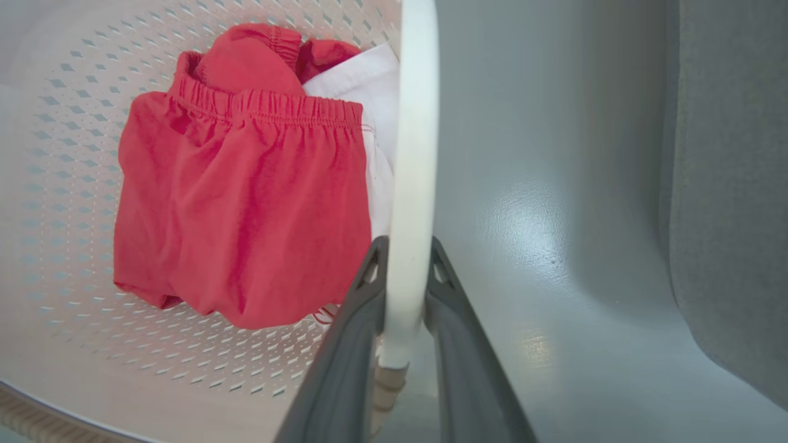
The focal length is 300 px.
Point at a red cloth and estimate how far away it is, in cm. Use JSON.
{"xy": [242, 225], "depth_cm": 15.6}
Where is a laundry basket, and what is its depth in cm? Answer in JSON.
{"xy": [168, 376], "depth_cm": 15.7}
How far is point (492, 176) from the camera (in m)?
0.219
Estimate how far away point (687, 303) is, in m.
0.175
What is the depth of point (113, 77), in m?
0.203
